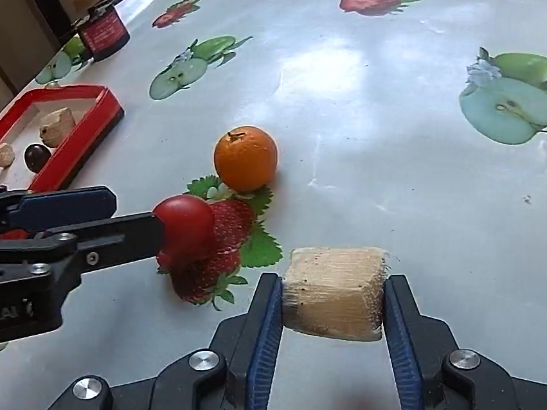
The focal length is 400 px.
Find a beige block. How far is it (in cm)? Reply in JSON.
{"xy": [337, 292], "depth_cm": 11.0}
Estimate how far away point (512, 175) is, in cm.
18.0
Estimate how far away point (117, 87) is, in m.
0.35
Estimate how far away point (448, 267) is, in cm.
15.9
